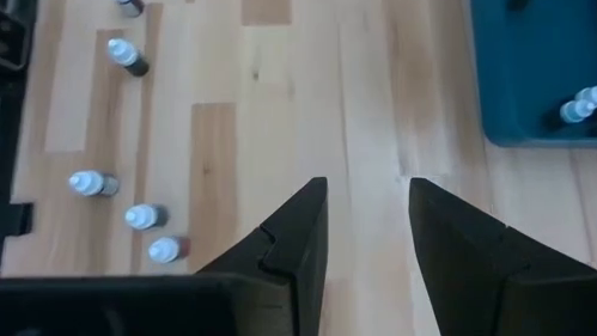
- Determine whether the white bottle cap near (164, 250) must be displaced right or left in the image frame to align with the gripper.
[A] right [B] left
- A
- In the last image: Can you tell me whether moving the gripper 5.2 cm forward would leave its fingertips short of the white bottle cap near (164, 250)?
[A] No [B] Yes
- B
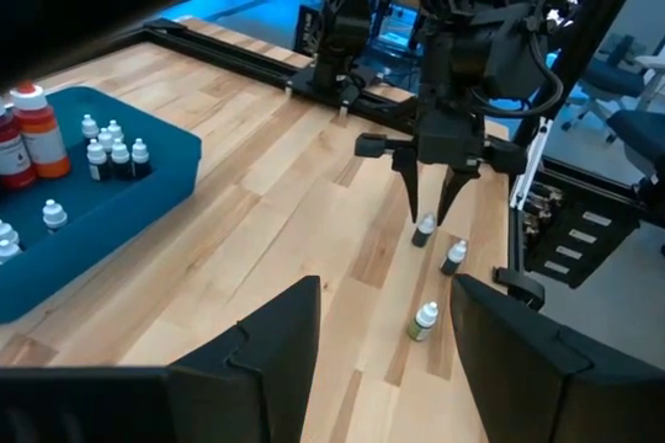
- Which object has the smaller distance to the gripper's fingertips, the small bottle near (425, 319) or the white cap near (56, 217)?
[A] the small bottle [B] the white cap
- A
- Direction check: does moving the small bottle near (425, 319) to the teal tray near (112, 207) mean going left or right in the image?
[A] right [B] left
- B
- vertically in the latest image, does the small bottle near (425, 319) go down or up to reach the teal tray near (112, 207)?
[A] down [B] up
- B
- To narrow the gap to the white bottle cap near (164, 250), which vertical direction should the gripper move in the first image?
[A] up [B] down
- B
